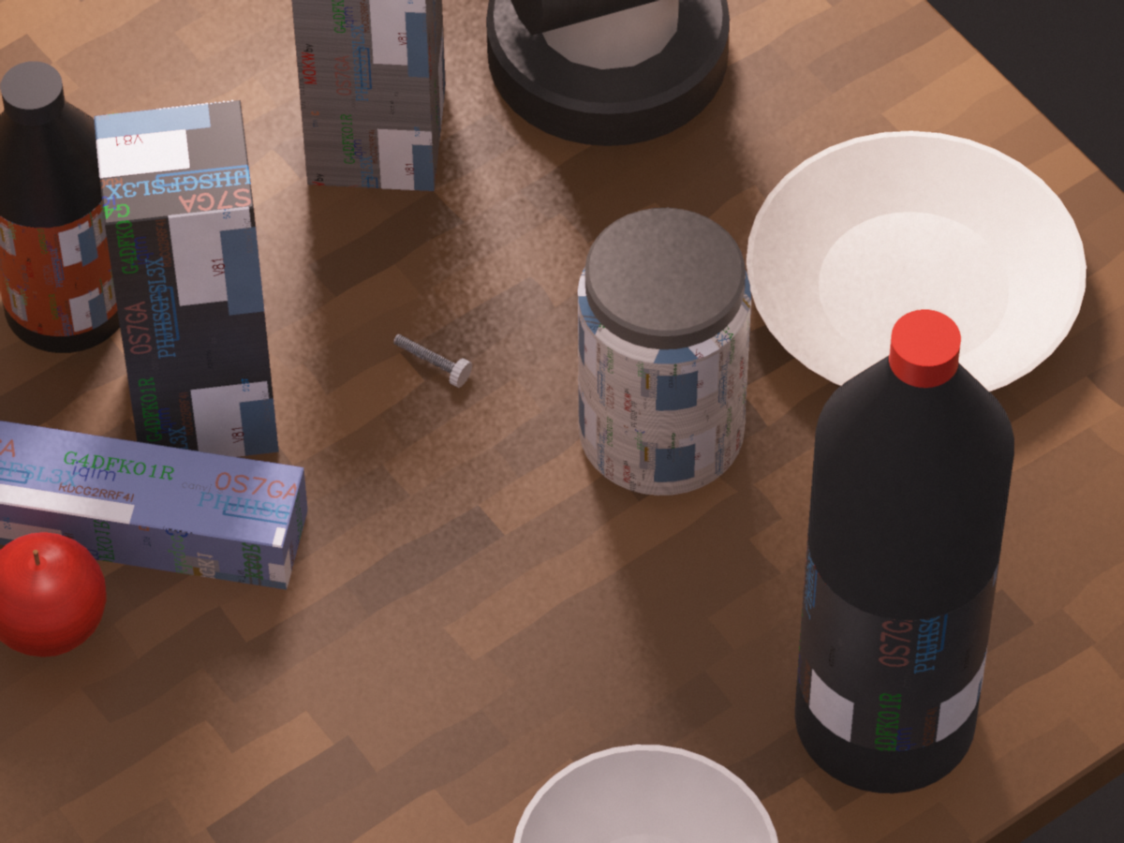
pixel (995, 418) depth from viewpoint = 6.3 ft
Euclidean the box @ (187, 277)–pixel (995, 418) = 1.3 ft
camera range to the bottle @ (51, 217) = 7.1 ft
